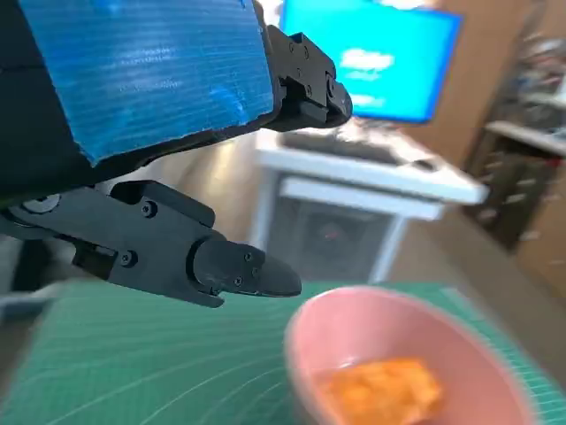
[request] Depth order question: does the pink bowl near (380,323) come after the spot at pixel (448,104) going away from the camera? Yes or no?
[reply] No.
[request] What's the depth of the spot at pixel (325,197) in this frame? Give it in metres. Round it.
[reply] That's 1.07 metres.
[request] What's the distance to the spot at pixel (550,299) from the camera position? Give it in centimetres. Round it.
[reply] I'd say 207 centimetres.
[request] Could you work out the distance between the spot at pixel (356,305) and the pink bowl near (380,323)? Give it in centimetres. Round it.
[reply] roughly 3 centimetres
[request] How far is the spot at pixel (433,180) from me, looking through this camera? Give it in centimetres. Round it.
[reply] About 105 centimetres from the camera.
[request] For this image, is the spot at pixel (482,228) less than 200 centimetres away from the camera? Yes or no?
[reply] No.
